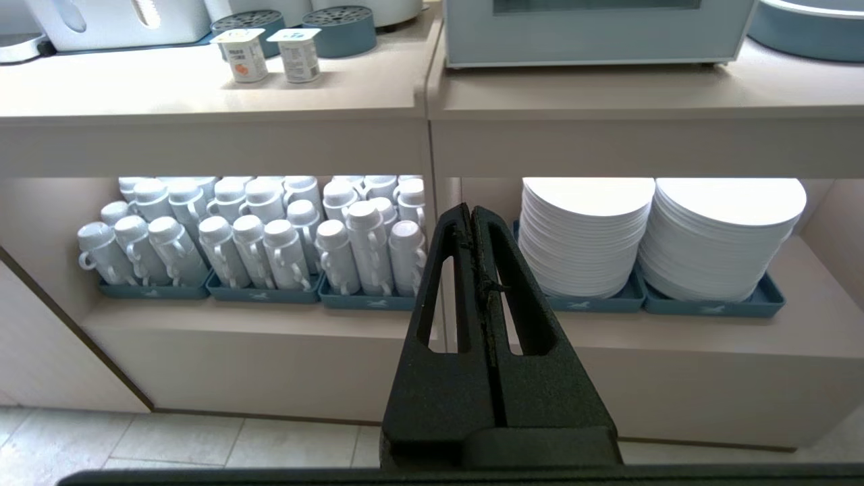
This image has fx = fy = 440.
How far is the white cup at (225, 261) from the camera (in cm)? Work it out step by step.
Actual span ≈ 16.6 cm
Edges: (209, 217), (235, 288)
Span in pixels = √((235 − 209)² + (288 − 217)²) = 76 px
Distance from the camera = focal length × actual span ÷ span in pixels = 440 × 16.6 ÷ 76 = 96.1 cm
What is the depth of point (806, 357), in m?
0.816
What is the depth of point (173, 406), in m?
1.191
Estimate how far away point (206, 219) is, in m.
0.975
